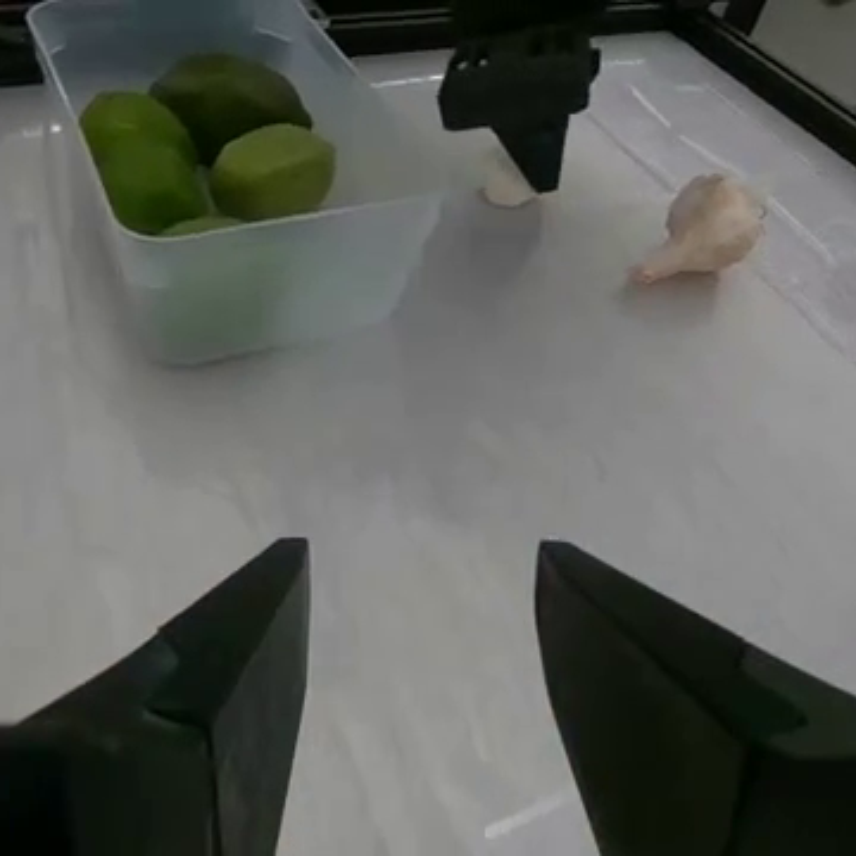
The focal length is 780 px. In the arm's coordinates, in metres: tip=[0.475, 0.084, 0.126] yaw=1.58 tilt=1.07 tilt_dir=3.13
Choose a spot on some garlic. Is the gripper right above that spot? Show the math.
Garlic: pixel (714, 224)
Spot straight below the gripper: (378, 812)
Gap right in the picture ≈ 0.156 m
Gap up in the picture ≈ 0.246 m
Picture right, in the arm's axes = (cos(yaw), sin(yaw)) = (cos(1.58), sin(1.58)) = (-0.009, 1.000)
Picture up, in the arm's axes = (-sin(yaw), cos(yaw)) = (-1.000, -0.009)
Move = gap right × picture right + gap up × picture up = 0.156 × (-0.009, 1.000) + 0.246 × (-1.000, -0.009) = (-0.247, 0.154) m
Target = tip + move = (0.475, 0.084) + (-0.247, 0.154) = (0.228, 0.238) m
Distance to move = √((-0.247)² + 0.154²) = 0.291 m
Lined up (within 0.02 m)? 0.291 ≥ 0.02, so no
